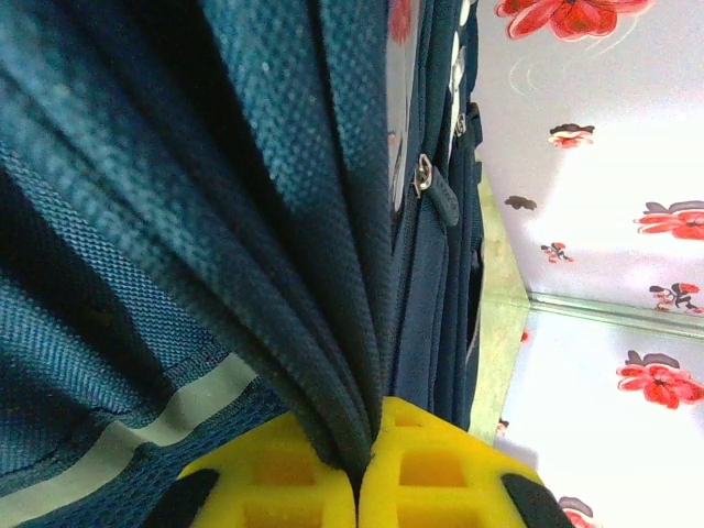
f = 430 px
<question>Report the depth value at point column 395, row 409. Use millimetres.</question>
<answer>84mm.</answer>
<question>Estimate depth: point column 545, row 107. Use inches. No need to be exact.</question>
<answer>17in.</answer>
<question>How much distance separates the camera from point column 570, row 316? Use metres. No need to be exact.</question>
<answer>0.81m.</answer>
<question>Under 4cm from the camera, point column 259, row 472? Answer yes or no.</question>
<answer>No.</answer>
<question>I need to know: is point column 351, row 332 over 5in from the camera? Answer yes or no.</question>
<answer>No.</answer>
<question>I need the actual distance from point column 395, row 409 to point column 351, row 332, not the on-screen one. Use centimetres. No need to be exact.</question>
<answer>3cm.</answer>
